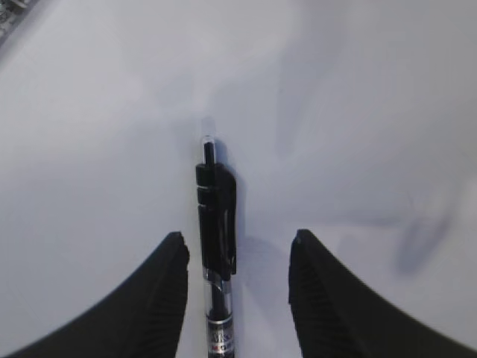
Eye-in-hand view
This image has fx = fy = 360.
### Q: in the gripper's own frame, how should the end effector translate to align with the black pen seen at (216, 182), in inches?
Left 0.3 inches; up 0.3 inches.

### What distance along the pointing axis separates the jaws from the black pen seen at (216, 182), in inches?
Roughly 1.2 inches.

